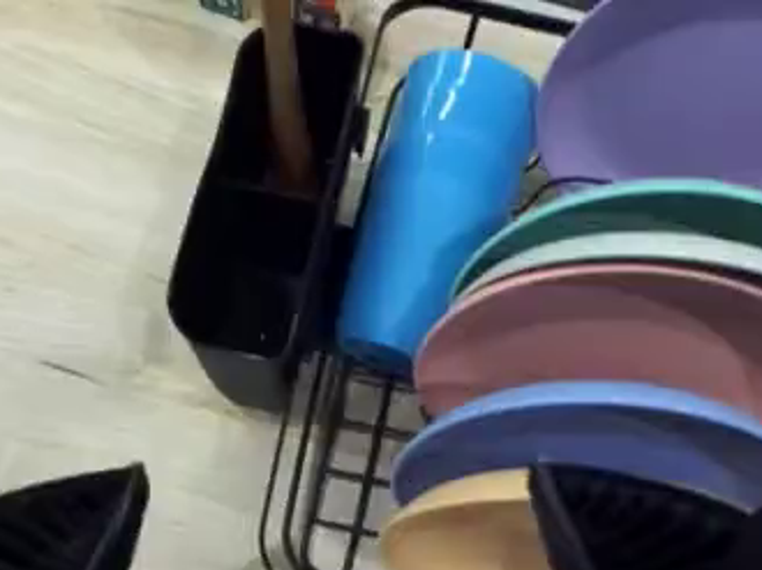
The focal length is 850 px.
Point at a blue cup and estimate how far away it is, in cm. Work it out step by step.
Pixel: (458, 146)
Endpoints: (380, 370), (489, 56)
Apparent span = √((489 − 380)² + (370 − 56)²) = 332 px
Real span ≈ 15.9 cm
Distance = focal length × real span ÷ apparent span = 850 × 15.9 ÷ 332 = 40.7 cm
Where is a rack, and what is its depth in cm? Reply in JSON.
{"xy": [349, 423], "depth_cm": 45.2}
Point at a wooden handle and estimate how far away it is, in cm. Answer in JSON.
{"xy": [282, 72], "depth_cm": 36.3}
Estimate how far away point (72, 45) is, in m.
0.509
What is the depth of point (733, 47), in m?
0.385
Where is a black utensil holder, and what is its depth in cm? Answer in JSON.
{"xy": [252, 287], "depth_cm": 45.1}
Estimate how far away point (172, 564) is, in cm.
43.2
